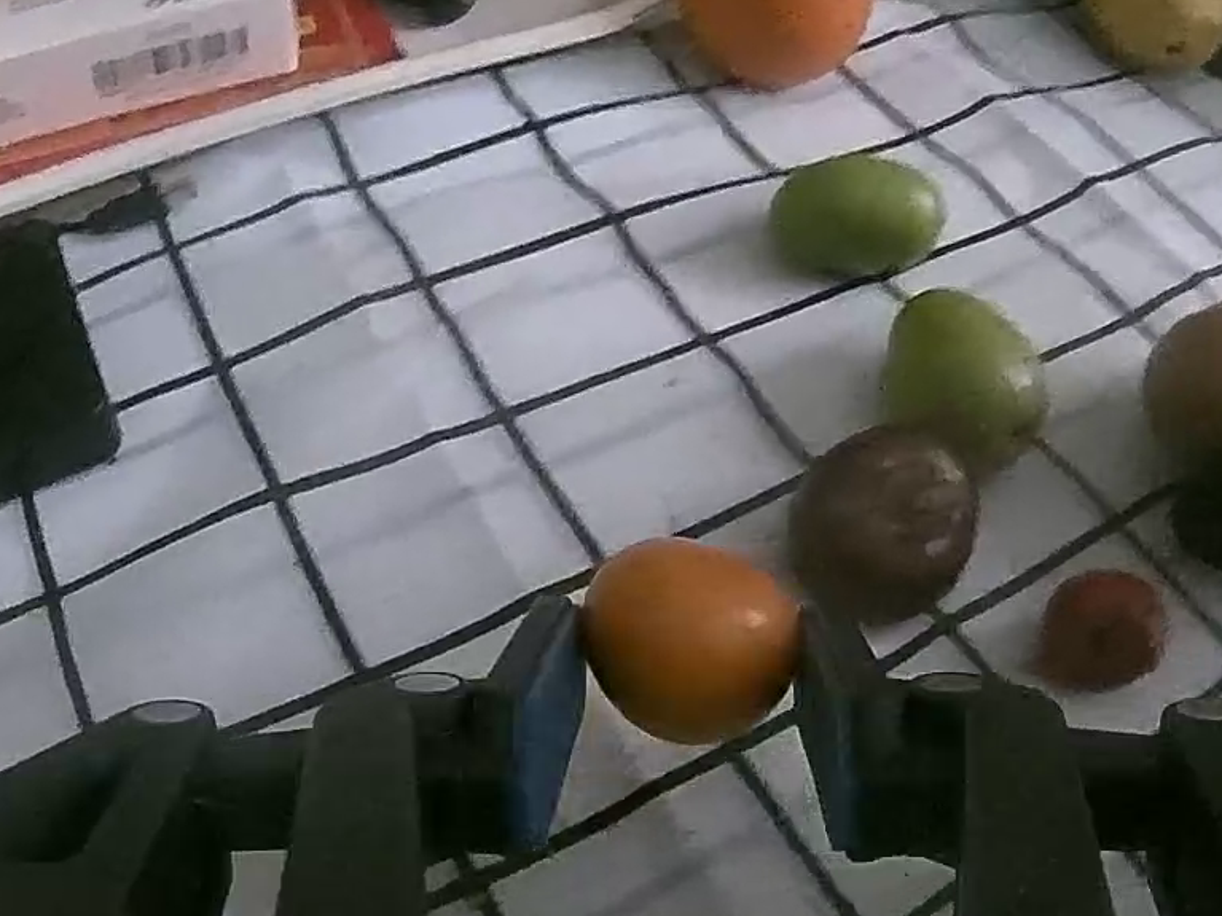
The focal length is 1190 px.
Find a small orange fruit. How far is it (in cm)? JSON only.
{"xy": [692, 639], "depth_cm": 13.9}
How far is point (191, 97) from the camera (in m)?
0.27
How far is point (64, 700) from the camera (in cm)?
17.3
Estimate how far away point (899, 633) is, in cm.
20.3
